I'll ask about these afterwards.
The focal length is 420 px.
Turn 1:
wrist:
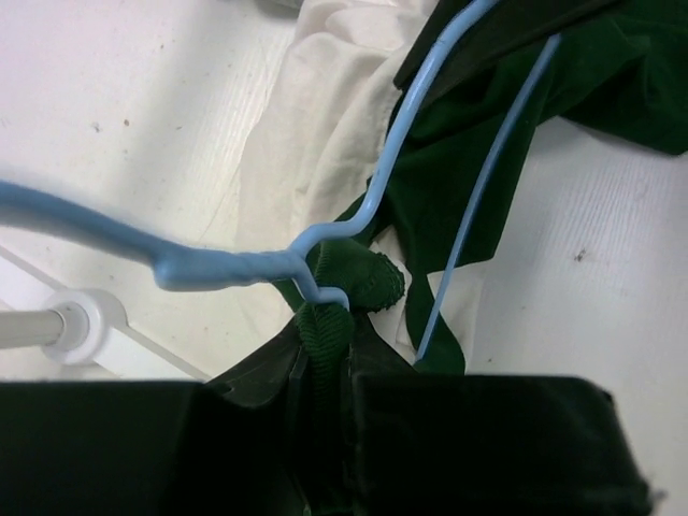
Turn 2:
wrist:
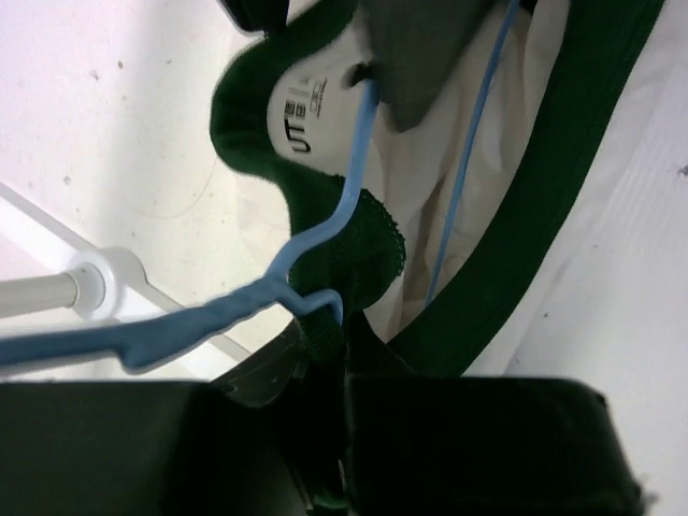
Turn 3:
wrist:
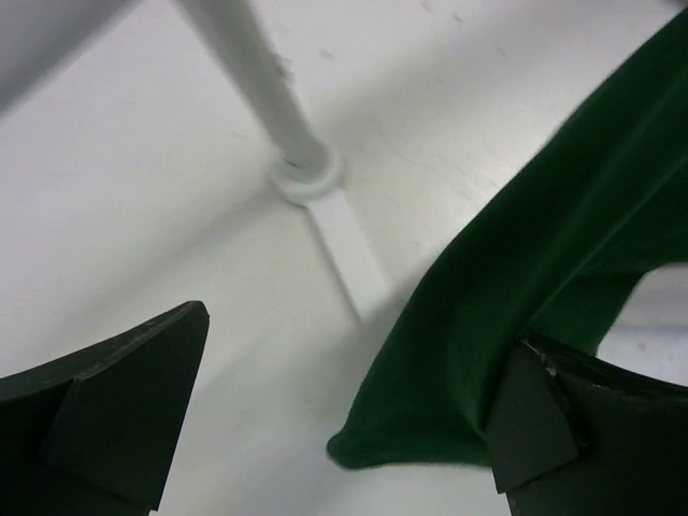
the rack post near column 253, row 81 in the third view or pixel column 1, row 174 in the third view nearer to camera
the rack post near column 253, row 81 in the third view
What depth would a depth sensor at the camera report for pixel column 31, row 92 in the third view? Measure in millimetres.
378 mm
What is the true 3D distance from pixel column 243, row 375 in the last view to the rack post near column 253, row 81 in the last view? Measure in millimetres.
229 mm
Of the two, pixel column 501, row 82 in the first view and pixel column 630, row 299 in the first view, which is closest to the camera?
pixel column 501, row 82 in the first view
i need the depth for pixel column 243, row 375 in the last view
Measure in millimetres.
333 mm
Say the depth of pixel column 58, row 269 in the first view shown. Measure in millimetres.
345 mm
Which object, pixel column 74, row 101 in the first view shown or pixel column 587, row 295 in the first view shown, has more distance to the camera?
pixel column 74, row 101 in the first view shown
